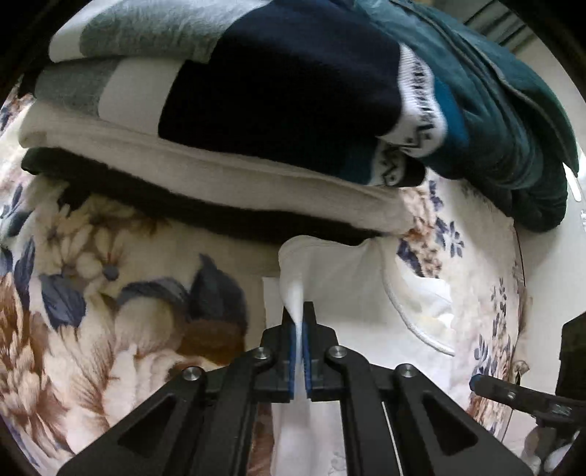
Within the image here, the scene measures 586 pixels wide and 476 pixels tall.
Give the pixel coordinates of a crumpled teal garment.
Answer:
[494, 110]

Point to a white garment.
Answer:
[341, 278]

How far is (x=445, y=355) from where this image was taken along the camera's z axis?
5.37 inches

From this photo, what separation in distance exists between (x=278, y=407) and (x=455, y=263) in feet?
0.63

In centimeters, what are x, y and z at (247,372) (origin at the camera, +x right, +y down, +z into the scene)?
(-1.5, 4.0, 6.3)

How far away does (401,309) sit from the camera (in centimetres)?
12.6

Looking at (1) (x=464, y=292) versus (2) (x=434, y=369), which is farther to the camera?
(1) (x=464, y=292)

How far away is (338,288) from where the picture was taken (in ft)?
0.38

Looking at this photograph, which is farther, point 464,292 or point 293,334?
point 464,292

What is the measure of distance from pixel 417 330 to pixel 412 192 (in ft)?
0.38

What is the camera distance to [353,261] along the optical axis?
0.402 feet

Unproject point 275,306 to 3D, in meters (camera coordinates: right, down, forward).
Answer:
(-0.009, 0.028, 0.105)

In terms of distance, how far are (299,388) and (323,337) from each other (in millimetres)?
36

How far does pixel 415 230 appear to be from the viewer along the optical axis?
0.522 feet

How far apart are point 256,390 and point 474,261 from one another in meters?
0.25

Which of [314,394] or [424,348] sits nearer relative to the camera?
[314,394]

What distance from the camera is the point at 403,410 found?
5.0 cm

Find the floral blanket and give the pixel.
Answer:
[110,293]

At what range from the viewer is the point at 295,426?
8.9 centimetres

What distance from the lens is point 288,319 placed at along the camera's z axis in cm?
9.7
